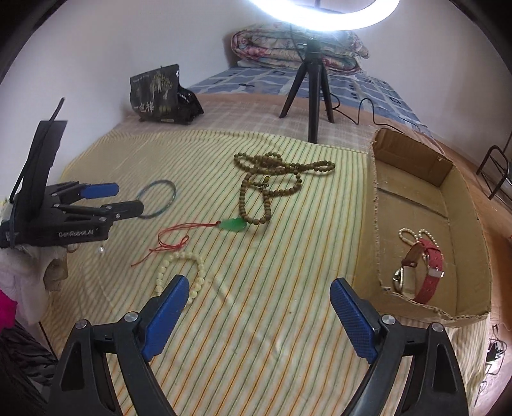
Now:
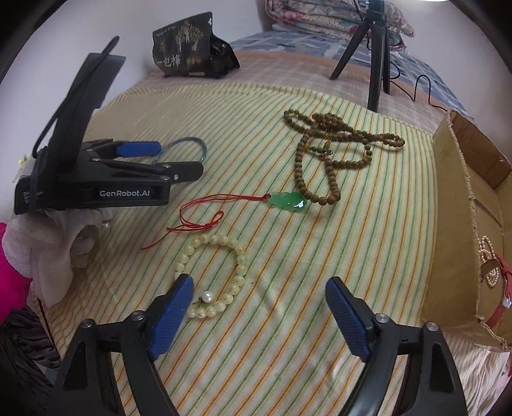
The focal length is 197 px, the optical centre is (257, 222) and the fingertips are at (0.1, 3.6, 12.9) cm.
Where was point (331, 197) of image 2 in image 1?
[263, 219]
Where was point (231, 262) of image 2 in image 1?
[195, 269]
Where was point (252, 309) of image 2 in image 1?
[211, 300]
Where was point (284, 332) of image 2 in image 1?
[234, 315]
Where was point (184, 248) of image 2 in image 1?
[162, 262]
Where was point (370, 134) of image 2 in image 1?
[302, 165]
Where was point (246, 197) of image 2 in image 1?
[204, 224]
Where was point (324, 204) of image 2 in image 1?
[257, 224]
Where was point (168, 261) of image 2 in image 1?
[151, 272]
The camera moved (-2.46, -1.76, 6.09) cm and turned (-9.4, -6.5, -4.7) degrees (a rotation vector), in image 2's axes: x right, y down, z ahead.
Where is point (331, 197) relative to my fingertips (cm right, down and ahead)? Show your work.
In image 1: (263, 219)
Lens distortion: too large to triangulate
Estimated depth ≈ 13.7 cm
Right of the camera ≈ 5.4 cm
Down from the camera ≈ -1.8 cm
Offset = (right, down, depth) − fingertips = (5.4, -1.8, 13.7) − (0.1, 3.6, 12.9) = (5.3, -5.4, 0.8) cm
Is that point where the fingertips would close? no
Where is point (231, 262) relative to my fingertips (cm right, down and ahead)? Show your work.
In image 1: (195, 269)
Lens distortion: small
Without the rotation = (195, 269) rotated by (9.4, 6.5, 4.7) degrees = (218, 231)
Parallax in y = 231 − 262 = -31 px
Pixels from centre = 231 − 222 = 9 px
Depth = (focal length × move down − pixels from centre × move ahead) / parallax = (197 × (-1.76) − 9 × 6.09) / (-31) = (-346.72 − 54.81) / (-31) = -401.53 / (-31) = 13.0 cm
Right of the camera = (x − centre x) × depth / focal length = (231 − 257) × 13.0 / 197 = -1.7 cm
Down from the camera = (y − centre y) × depth / focal length = (262 − 222) × 13.0 / 197 = 2.6 cm
Offset = (right, down, depth) − fingertips = (-1.7, 2.6, 13.0) − (0.1, 3.6, 12.9) = (-1.8, -1.0, 0.1) cm
Is that point where the fingertips would close? yes
